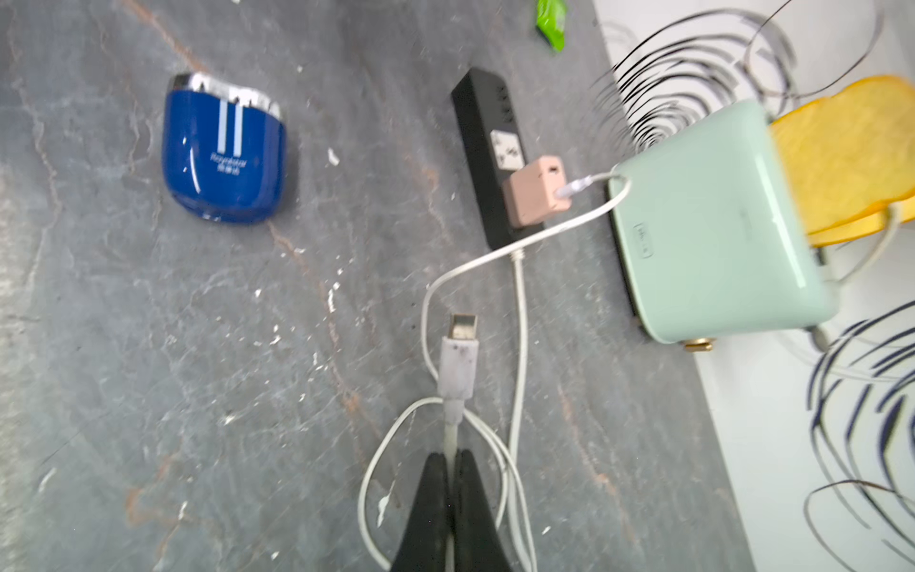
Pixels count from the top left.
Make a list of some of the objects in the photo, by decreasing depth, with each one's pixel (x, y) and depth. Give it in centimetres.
green plastic object: [712, 242], 32.9 cm
black power strip: [488, 127], 28.9 cm
pink charger: [530, 193], 25.3 cm
blue electric shaver: [223, 151], 16.3 cm

